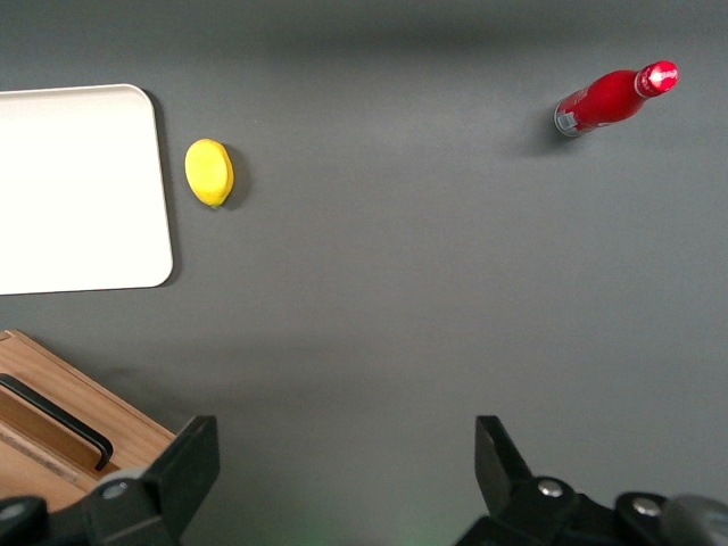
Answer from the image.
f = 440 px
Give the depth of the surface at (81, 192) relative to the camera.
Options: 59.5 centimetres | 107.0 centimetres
59.5 centimetres
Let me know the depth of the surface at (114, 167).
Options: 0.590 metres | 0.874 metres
0.590 metres
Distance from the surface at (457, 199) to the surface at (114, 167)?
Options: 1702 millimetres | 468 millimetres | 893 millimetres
468 millimetres
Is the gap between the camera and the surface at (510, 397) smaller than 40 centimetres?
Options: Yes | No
No
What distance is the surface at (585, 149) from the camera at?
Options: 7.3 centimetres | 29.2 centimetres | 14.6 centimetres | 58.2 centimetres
58.2 centimetres
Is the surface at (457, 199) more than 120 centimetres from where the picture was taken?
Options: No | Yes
No
